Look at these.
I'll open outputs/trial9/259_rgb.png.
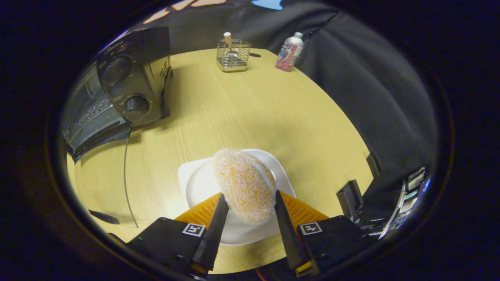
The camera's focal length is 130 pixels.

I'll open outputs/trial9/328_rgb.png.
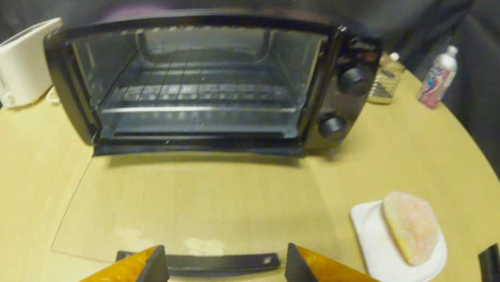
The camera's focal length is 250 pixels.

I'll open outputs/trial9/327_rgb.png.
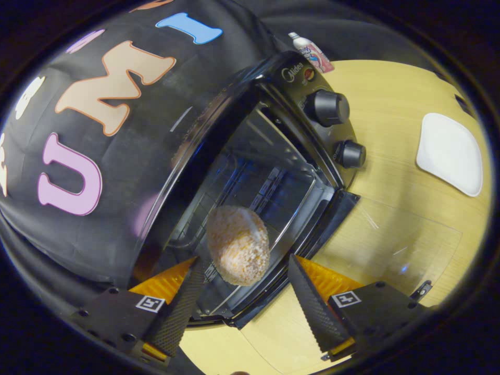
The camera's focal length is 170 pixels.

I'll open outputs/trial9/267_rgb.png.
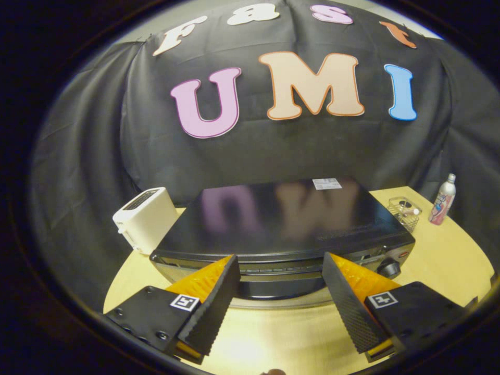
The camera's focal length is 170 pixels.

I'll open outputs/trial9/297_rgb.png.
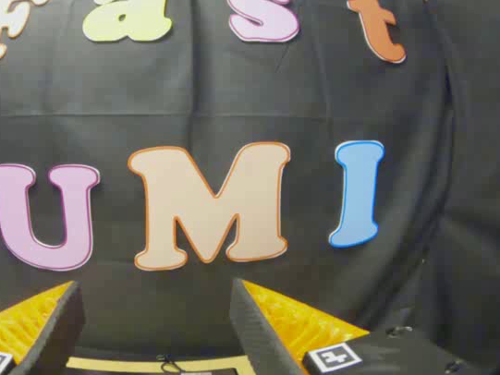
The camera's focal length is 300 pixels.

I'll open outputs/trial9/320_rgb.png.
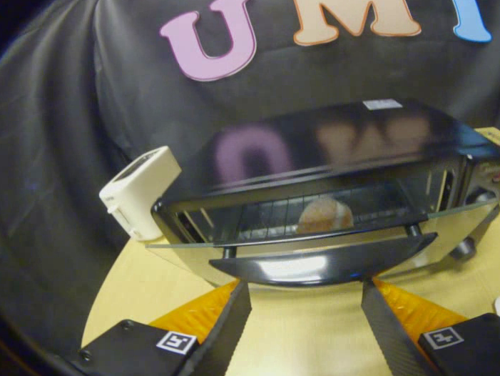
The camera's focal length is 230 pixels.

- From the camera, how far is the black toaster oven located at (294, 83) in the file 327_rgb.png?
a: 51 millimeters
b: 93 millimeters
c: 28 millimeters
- b
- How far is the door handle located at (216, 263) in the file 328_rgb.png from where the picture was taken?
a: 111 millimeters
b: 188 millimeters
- b
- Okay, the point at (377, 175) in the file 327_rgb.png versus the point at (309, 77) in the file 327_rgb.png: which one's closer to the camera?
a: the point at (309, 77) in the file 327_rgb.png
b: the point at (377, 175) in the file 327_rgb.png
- a
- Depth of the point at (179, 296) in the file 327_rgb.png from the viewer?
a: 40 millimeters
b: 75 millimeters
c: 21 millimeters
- b
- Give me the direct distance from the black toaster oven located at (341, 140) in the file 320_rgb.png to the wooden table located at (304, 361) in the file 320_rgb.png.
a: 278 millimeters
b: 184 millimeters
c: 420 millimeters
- a
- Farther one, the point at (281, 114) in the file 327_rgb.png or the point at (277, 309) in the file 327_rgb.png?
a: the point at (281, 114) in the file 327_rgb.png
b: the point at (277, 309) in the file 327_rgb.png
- b
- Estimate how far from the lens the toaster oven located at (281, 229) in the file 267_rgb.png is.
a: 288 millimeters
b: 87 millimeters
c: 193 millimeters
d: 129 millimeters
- c
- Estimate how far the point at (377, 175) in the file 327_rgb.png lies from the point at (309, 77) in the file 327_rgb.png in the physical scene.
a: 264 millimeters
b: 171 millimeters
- b
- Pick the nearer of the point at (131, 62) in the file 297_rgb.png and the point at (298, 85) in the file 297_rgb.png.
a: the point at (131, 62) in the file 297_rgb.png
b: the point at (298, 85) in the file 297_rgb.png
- a
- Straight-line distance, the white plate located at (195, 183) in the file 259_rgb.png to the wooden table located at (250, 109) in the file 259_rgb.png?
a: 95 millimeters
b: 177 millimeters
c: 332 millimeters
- b
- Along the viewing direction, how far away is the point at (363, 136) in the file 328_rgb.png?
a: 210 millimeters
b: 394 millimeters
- b
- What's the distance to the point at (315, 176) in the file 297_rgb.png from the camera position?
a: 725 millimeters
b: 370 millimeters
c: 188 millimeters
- a
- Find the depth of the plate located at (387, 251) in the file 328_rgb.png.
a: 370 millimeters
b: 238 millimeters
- b
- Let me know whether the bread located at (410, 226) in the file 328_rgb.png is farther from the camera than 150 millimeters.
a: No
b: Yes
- b
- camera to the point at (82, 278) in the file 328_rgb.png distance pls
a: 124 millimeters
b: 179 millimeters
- b
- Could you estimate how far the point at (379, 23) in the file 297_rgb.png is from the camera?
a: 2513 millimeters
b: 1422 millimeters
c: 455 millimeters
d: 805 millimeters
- d
